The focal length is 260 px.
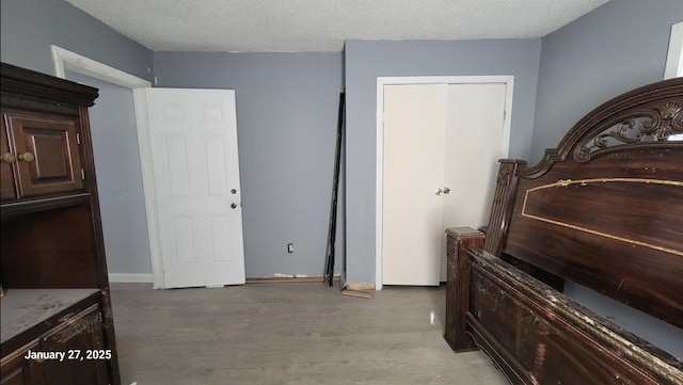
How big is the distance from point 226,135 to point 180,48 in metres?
0.91

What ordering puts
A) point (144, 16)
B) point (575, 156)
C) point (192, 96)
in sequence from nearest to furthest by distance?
1. point (575, 156)
2. point (144, 16)
3. point (192, 96)

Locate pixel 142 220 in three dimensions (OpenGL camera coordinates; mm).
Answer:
(-2014, -281, -2676)

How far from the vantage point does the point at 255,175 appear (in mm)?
2746

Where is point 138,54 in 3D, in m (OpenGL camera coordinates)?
(-1.78, 1.21, -2.32)

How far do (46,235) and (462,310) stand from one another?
2.20m

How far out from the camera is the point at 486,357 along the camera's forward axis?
175cm

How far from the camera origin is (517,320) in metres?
1.30

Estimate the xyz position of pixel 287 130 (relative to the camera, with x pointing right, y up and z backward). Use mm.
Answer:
(-549, 630, -2693)

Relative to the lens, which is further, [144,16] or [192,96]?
[192,96]

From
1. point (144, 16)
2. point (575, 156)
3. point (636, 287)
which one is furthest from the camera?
point (144, 16)

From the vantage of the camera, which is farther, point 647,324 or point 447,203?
point 447,203

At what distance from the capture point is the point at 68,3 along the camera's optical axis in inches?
63.9

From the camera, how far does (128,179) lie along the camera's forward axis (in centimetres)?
262

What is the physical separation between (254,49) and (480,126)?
7.38ft

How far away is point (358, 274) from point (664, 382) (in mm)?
2021

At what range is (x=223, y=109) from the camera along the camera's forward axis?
97.2 inches

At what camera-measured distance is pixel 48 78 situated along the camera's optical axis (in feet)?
3.17

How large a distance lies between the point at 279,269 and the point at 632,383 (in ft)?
8.49

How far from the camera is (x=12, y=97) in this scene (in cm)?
89

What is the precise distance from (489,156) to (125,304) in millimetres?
3610

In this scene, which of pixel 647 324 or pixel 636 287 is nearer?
pixel 636 287

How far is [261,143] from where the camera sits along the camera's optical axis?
270 cm
